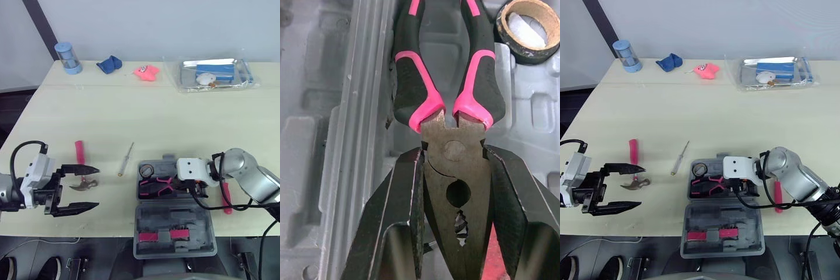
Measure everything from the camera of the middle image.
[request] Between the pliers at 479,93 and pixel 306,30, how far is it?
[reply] 114 mm.
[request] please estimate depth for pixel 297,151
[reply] 121 mm.
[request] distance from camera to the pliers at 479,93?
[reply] 97 mm.
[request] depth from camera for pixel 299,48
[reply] 139 mm.
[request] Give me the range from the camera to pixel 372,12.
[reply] 130 mm.
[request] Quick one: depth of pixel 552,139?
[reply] 125 mm.
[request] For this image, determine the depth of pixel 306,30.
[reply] 141 mm.
